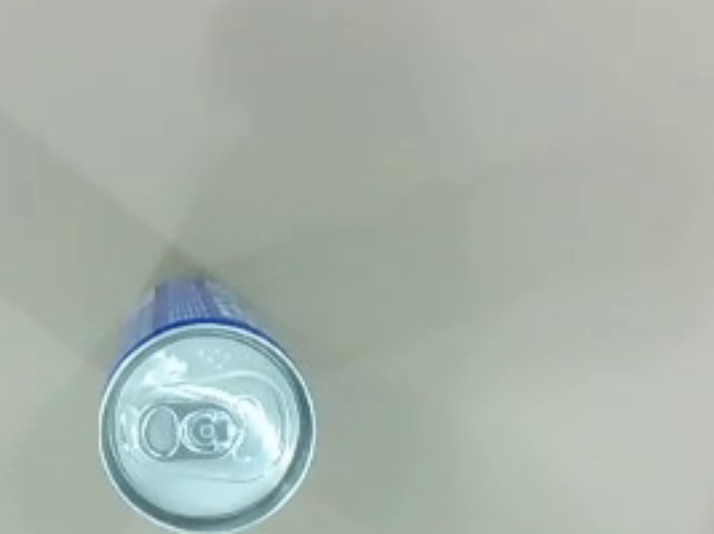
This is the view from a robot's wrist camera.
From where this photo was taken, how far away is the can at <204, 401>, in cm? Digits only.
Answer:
23.3
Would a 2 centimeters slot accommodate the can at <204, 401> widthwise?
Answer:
No.
